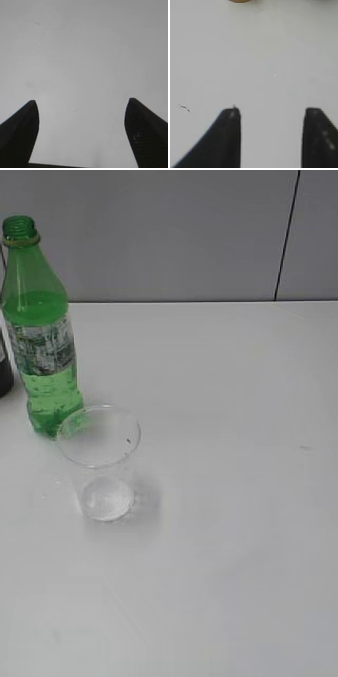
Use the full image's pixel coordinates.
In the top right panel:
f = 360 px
Operator: Give me the depth of point (198, 90). (in cm)
Robot: ~42.8 cm
Operator: Give me the depth of point (171, 135). (in cm)
Robot: ~39.1 cm
Operator: Give me the depth of point (286, 114). (in cm)
Robot: ~41.1 cm
